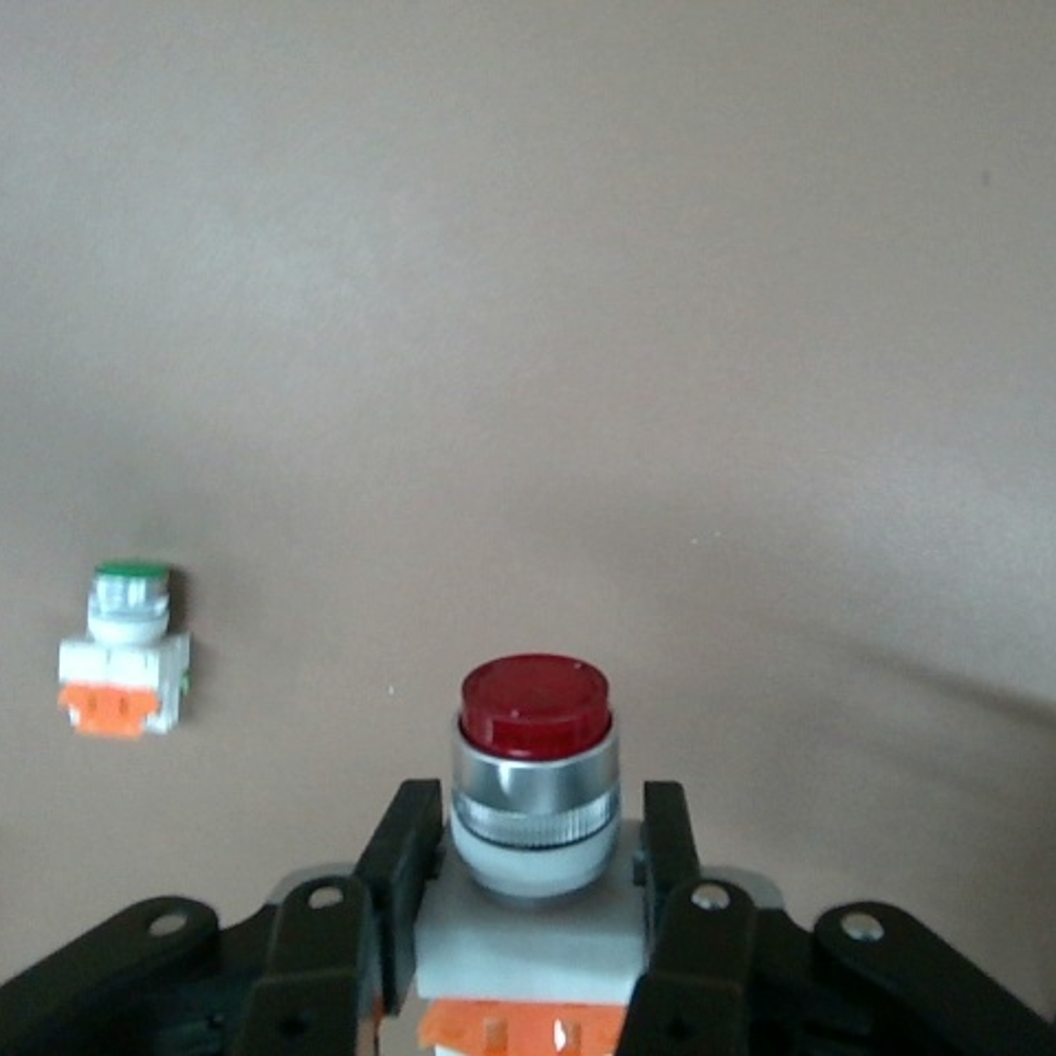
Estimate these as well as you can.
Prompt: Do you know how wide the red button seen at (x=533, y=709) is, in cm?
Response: ~2.3 cm

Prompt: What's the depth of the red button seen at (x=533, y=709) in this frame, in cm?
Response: ~13.0 cm

